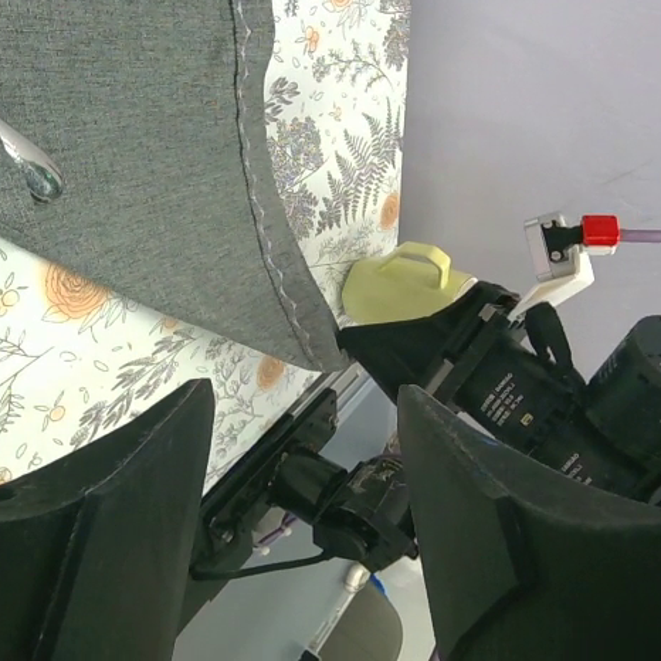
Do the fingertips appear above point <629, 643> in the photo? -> yes
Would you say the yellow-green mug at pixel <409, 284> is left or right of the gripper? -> right
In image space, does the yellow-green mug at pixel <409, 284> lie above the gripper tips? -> yes
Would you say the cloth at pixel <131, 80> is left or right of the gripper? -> left
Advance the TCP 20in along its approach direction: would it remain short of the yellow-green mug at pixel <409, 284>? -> no
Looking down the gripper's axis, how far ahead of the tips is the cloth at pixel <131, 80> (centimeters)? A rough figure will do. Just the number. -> 19
